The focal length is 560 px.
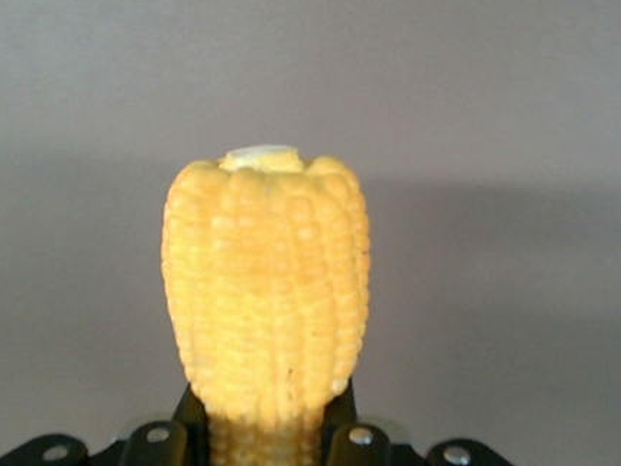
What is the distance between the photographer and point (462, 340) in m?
0.30

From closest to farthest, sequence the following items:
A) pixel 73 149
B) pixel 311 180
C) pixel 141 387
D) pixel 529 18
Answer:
pixel 311 180
pixel 529 18
pixel 73 149
pixel 141 387

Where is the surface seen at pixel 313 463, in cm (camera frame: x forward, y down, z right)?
(13.3, 5.3, 0.1)

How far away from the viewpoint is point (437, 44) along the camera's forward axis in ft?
0.86

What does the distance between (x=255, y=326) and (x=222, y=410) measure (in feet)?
0.08

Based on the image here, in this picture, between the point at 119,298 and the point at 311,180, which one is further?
the point at 119,298

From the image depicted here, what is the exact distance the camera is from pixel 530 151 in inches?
10.68

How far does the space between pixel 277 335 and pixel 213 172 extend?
0.04 meters

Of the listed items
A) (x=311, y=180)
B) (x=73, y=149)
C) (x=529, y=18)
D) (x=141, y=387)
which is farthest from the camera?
(x=141, y=387)

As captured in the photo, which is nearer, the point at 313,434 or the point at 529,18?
the point at 313,434

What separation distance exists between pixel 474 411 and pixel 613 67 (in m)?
0.19

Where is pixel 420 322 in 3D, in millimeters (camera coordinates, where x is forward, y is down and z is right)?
(295, 46, 57)

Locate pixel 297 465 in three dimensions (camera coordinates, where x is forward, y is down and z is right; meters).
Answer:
(0.132, 0.053, -0.003)

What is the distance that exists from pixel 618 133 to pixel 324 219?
0.700 feet

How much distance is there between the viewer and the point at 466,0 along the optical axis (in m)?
0.26

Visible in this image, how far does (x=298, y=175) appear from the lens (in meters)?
0.12

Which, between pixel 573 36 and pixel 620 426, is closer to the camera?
pixel 573 36

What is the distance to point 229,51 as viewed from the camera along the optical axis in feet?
0.88

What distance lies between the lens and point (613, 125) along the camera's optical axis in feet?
0.87

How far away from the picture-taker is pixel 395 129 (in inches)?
10.73

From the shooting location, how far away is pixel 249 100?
0.897 ft

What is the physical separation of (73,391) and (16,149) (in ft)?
0.44
